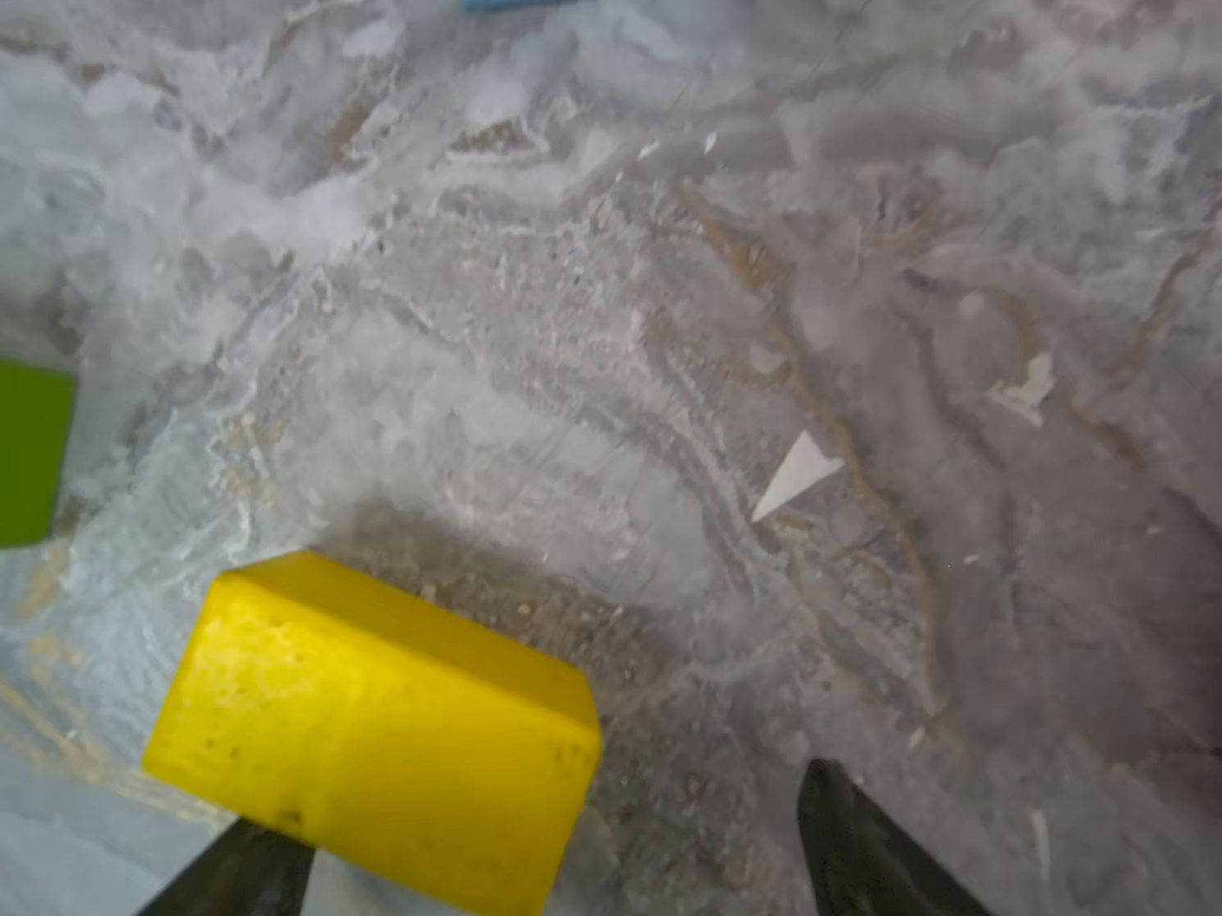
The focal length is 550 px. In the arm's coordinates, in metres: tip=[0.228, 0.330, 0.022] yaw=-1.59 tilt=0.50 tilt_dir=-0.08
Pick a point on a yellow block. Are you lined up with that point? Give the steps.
Yellow block: at (359, 720)
Spot straight below the gripper: (567, 795)
Error right in the image ≈ -0.028 m
Error up in the image ≈ 0.021 m
Image right, in the arm's axes = (cos(yaw), sin(yaw)) = (cos(-1.59), sin(-1.59)) = (-0.019, -1.000)
Image up, in the arm's axes = (-sin(yaw), cos(yaw)) = (1.000, -0.019)
Move = error right · image right + error up · image up = -0.028 · (-0.019, -1.000) + 0.021 · (1.000, -0.019) = (0.022, 0.028) m
New position = tip + move = (0.228, 0.330) + (0.022, 0.028) = (0.250, 0.358) m
Length of the move = √(0.022² + 0.028²) = 0.036 m
Lined up (within 0.02 m)? 0.036 ≥ 0.02, so no
